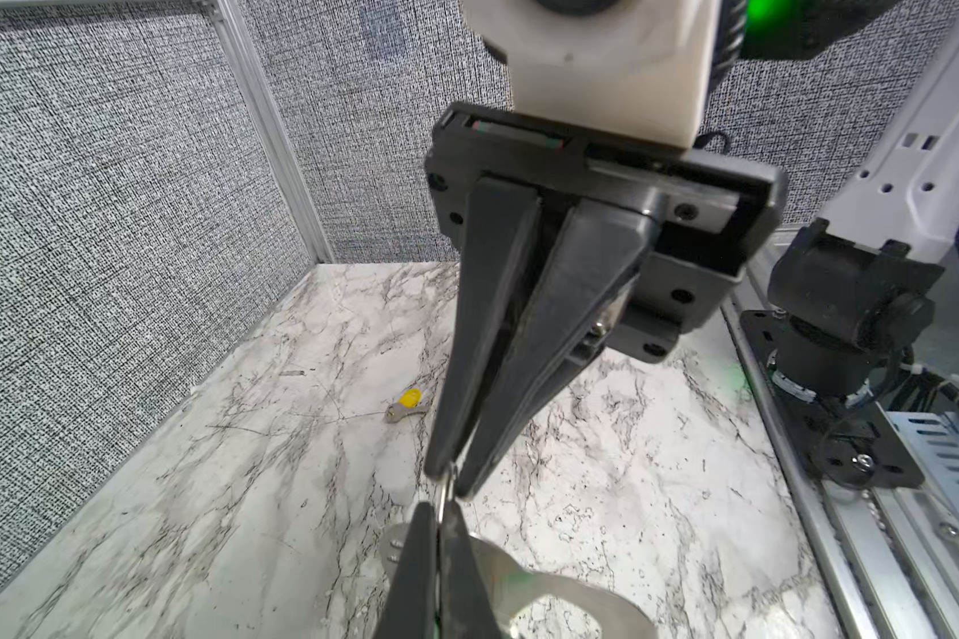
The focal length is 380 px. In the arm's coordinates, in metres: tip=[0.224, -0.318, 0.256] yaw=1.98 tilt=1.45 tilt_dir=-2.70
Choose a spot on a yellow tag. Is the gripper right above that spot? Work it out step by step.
Yellow tag: at (409, 401)
Spot straight below the gripper: (431, 527)
Error right in the image: about -0.079 m
Error up in the image: about 0.276 m
Image right, in the arm's axes = (cos(yaw), sin(yaw)) = (cos(1.98), sin(1.98)) = (-0.398, 0.917)
Image up, in the arm's axes = (-sin(yaw), cos(yaw)) = (-0.917, -0.398)
Move = error right * image right + error up * image up = -0.079 * (-0.398, 0.917) + 0.276 * (-0.917, -0.398) = (-0.222, -0.182) m
New position = tip + move = (0.224, -0.318) + (-0.222, -0.182) = (0.002, -0.500) m
Distance to move = sqrt((-0.222)^2 + (-0.182)^2) = 0.287 m
Lined up (within 0.02 m)? 0.287 >= 0.02, so no
